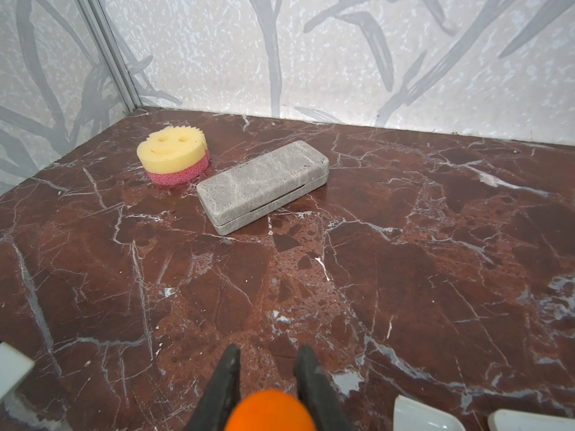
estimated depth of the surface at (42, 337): 20 centimeters
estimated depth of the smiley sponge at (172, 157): 32 centimeters
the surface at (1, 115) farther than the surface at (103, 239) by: 10 centimeters
